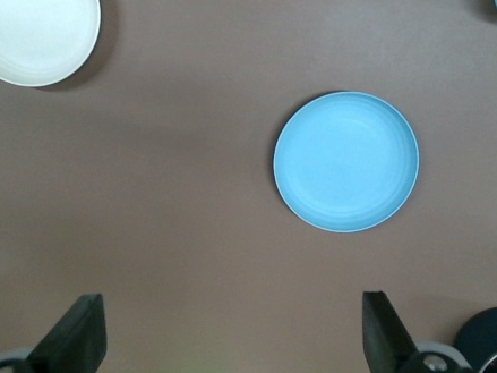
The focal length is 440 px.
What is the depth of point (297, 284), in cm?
66.9
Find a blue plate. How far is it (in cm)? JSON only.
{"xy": [345, 153], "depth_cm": 62.1}
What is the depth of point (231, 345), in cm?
69.5
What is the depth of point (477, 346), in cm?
62.4
